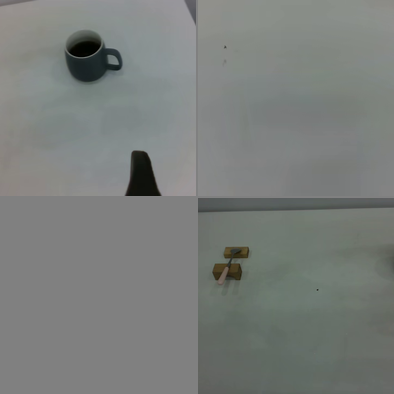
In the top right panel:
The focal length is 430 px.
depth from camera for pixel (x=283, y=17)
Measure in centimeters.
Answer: That's 57.6 centimeters.
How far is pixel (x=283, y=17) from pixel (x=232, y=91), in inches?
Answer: Roughly 4.9 inches in a straight line.
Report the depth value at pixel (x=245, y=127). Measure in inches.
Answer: Estimated at 20.2 inches.
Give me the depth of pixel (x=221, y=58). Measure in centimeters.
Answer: I'd say 55.6 centimeters.
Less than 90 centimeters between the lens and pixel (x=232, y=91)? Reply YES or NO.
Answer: YES
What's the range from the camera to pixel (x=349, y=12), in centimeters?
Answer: The camera is 57.3 centimeters from pixel (x=349, y=12).
